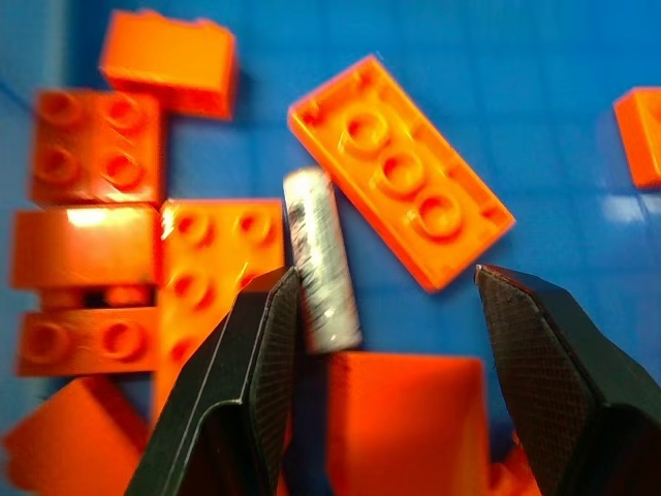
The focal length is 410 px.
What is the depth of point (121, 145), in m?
0.104
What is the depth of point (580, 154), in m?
0.135
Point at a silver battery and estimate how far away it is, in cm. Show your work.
Pixel: (317, 245)
Edges: (305, 168), (335, 350)
Span in the image = √((335 − 305)² + (350 − 168)²) = 184 px
Physical span ≈ 4.8 cm
Distance from the camera = focal length × physical span ÷ span in the image = 410 × 4.8 ÷ 184 = 10.7 cm
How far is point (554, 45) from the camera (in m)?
0.146
